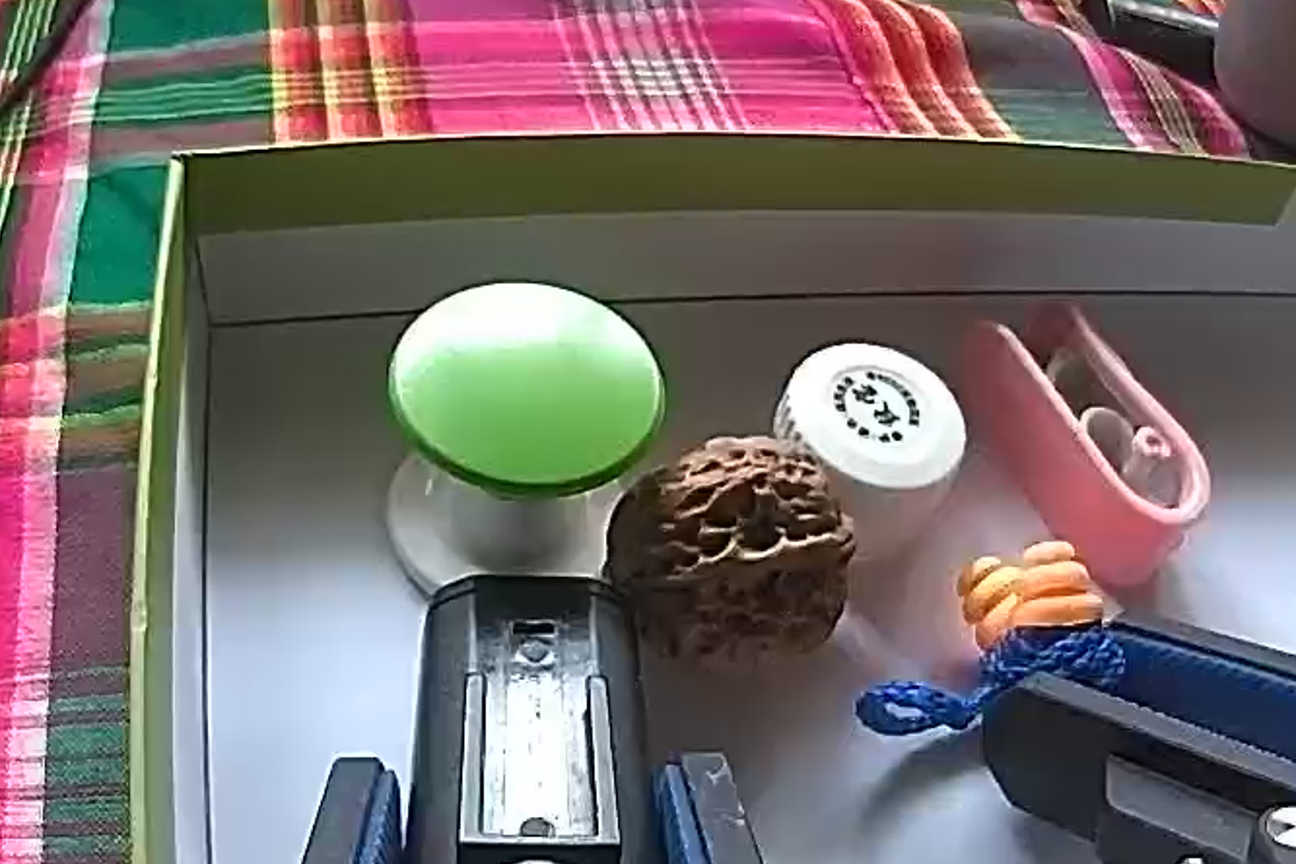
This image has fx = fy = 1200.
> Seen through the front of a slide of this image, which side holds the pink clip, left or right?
right
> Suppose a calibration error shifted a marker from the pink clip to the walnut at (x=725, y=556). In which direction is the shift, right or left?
left
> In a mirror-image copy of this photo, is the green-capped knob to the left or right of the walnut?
right
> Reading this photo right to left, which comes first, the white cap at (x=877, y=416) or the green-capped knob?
the white cap
